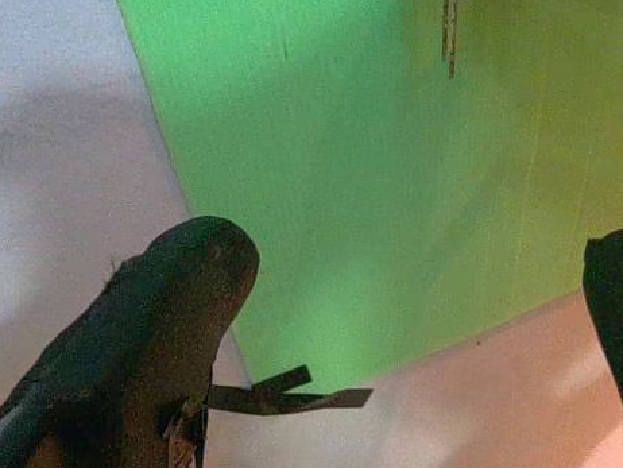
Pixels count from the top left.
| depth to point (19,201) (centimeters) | 19 |
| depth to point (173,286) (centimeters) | 8 |
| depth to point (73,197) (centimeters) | 19 |
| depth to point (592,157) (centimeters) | 26 |
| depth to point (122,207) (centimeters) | 20 |
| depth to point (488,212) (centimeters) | 26 |
